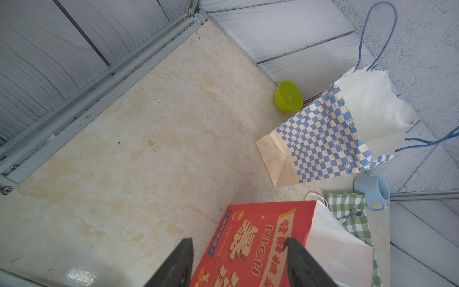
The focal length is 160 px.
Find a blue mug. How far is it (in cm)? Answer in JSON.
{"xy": [372, 185], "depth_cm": 60.8}
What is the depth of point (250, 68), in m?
0.571
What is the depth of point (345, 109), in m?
0.266
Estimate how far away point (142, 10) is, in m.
0.371
